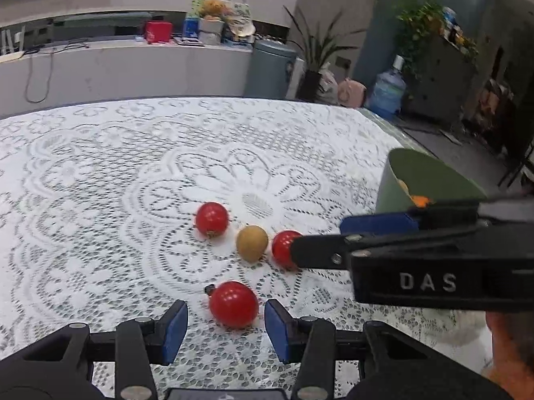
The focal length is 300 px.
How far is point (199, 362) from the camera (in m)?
0.175
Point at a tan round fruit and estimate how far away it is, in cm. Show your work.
Position in the image: (251, 241)
Edge pixels: (243, 258), (259, 227)
Apparent size = √((259 - 243)² + (258 - 227)²) = 35 px
Actual size ≈ 2.8 cm
Distance from the camera = focal length × actual size / apparent size = 300 × 2.8 / 35 = 24.0 cm
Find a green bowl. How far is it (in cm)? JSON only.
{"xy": [426, 176], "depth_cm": 31.4}
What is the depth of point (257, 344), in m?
0.191
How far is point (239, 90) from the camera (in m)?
1.696
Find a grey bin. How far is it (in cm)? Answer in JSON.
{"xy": [272, 60], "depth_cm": 140.0}
